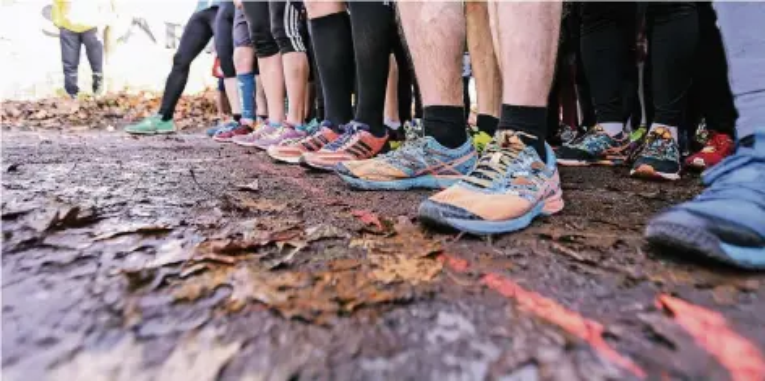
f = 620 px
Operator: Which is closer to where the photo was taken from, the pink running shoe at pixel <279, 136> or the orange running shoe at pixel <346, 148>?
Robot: The orange running shoe.
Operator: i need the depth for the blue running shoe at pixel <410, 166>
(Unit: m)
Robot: Roughly 1.307 metres.
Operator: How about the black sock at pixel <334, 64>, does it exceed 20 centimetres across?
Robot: Nope.
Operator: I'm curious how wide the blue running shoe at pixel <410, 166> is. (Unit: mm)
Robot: Roughly 98 millimetres.
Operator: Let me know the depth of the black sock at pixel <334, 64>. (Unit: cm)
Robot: Roughly 174.4 centimetres.
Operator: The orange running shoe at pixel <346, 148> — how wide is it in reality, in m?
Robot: Roughly 0.088 metres.
